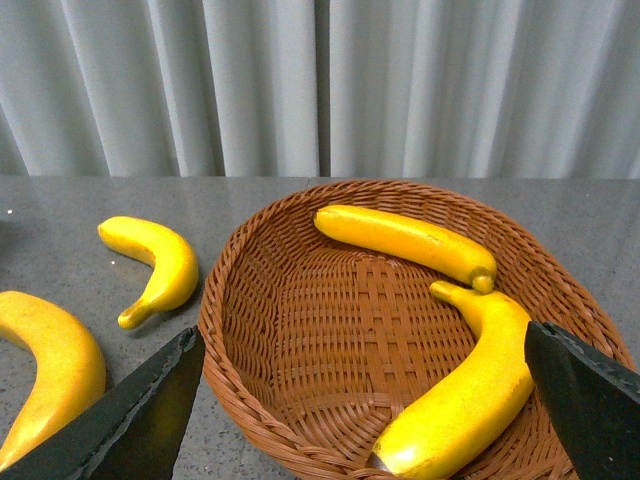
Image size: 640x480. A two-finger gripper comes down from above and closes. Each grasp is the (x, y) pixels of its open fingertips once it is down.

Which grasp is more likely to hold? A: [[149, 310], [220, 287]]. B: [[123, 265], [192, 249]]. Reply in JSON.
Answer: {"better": "B", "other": "finger_hits_object"}

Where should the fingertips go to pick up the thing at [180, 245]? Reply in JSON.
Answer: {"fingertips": [[136, 273], [200, 255]]}

